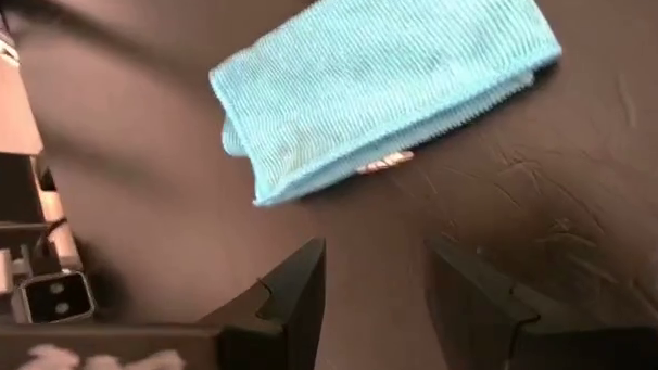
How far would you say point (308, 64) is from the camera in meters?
0.184

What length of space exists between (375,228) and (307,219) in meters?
0.041

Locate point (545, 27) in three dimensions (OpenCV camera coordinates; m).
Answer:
(0.084, -0.061, 0.134)

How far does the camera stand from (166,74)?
10.65 inches

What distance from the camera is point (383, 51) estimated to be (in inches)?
6.51

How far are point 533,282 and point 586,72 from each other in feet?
0.279

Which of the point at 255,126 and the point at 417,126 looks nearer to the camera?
the point at 417,126

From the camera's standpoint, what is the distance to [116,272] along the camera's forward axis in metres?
0.295

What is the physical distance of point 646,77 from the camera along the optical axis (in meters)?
0.124

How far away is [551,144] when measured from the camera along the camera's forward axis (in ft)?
0.455

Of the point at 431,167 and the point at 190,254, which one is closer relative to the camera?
the point at 431,167

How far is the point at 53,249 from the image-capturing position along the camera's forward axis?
32.4 centimetres

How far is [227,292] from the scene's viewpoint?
0.745ft

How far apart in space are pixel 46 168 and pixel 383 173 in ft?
1.226

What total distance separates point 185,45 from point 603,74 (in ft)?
0.831

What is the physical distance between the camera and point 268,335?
1.91 inches

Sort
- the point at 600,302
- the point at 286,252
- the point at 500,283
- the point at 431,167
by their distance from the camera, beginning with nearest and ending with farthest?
the point at 500,283
the point at 600,302
the point at 431,167
the point at 286,252

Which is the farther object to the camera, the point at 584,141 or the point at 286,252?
the point at 286,252

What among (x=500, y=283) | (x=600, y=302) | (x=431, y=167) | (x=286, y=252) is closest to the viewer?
(x=500, y=283)

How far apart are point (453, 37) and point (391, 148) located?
0.054m

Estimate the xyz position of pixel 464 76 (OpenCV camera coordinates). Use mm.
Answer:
(56, -45, 146)

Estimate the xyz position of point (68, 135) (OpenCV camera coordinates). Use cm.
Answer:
(-25.3, -4.9, 34.7)

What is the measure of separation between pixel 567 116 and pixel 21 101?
20.65 inches
